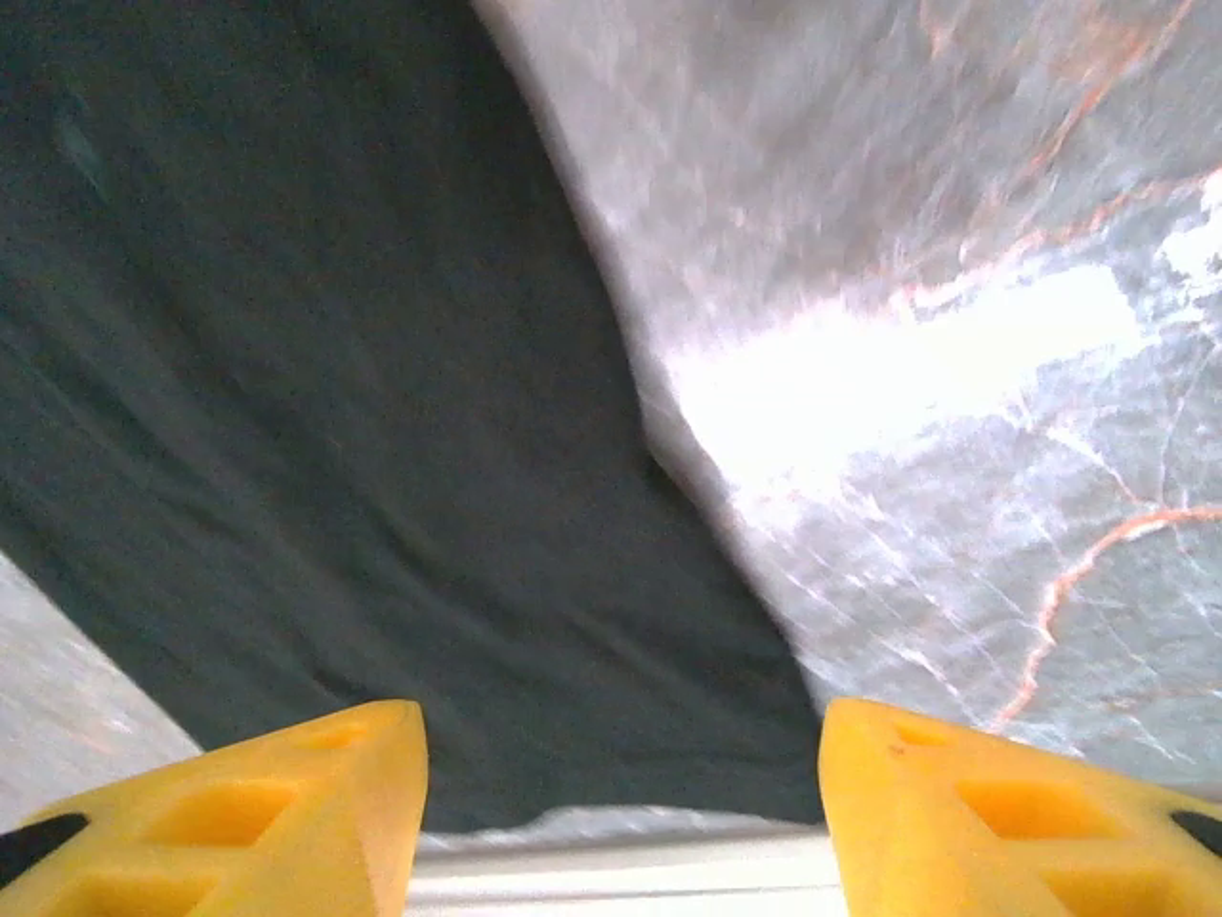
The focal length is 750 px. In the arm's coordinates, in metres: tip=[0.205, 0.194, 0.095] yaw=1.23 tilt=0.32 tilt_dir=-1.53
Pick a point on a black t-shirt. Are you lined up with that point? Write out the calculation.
Black t-shirt: pixel (329, 467)
Where the gripper would land: (733, 421)
Offset right in the picture: about -0.104 m
Offset up in the picture: about -0.030 m
Picture right, in the arm's axes = (cos(yaw), sin(yaw)) = (cos(1.23), sin(1.23)) = (0.334, 0.942)
Picture up, in the arm's axes = (-sin(yaw), cos(yaw)) = (-0.942, 0.334)
Move = offset right * picture right + offset up * picture up = -0.104 * (0.334, 0.942) + (-0.030) * (-0.942, 0.334) = (-0.006, -0.108) m
Goal = tip + move = (0.205, 0.194) + (-0.006, -0.108) = (0.199, 0.086) m
Distance to move = sqrt((-0.006)^2 + (-0.108)^2) = 0.108 m
Lined up (within 0.02 m)? 0.108 >= 0.02, so no
